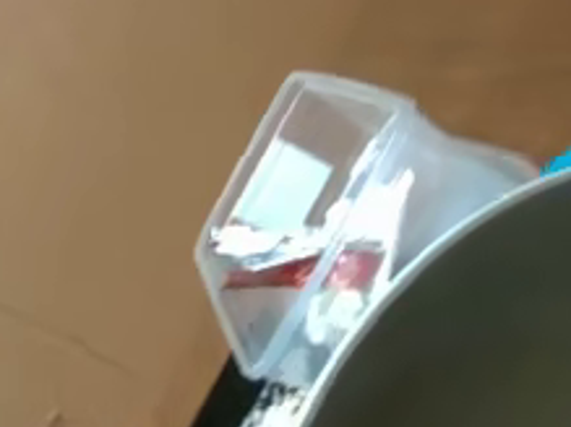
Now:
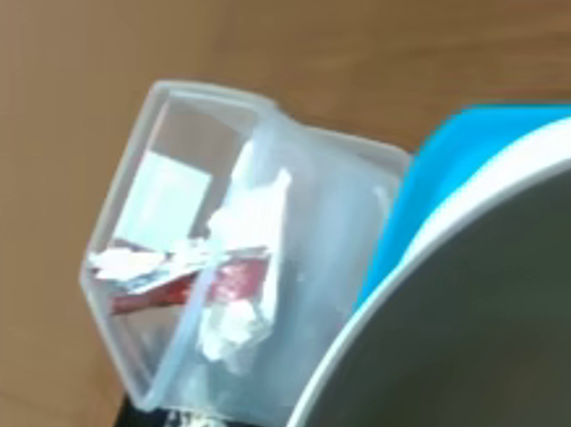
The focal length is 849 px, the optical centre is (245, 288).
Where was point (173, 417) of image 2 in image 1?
[266, 394]
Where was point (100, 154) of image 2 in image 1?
[223, 137]
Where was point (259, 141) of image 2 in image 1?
[389, 141]
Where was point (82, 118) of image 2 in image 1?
[210, 100]
